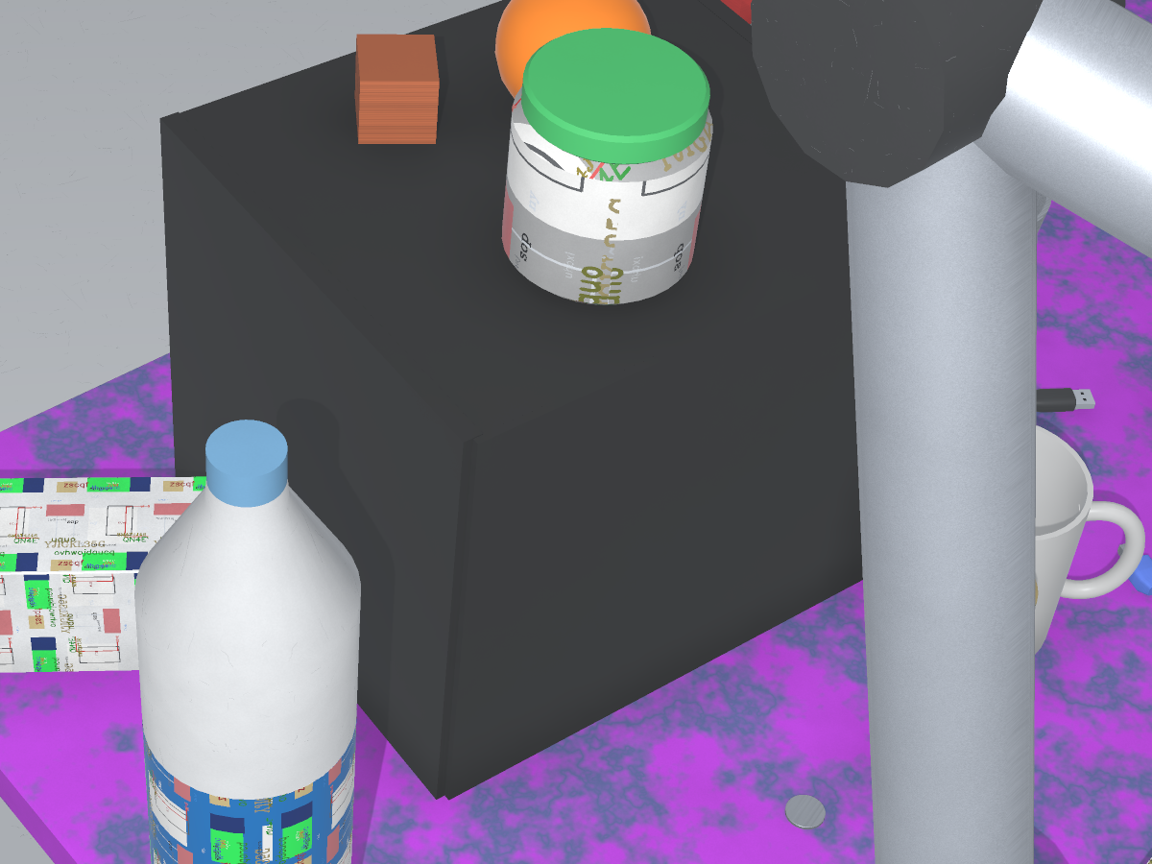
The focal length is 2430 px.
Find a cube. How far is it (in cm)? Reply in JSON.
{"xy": [396, 88], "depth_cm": 111.4}
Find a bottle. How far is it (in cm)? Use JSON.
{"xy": [249, 669], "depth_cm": 91.9}
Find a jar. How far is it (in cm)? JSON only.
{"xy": [607, 166], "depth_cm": 101.2}
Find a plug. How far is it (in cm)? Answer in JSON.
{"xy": [1063, 399], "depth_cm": 139.9}
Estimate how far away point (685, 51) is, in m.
1.209
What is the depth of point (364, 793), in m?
1.171
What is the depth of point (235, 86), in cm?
301.2
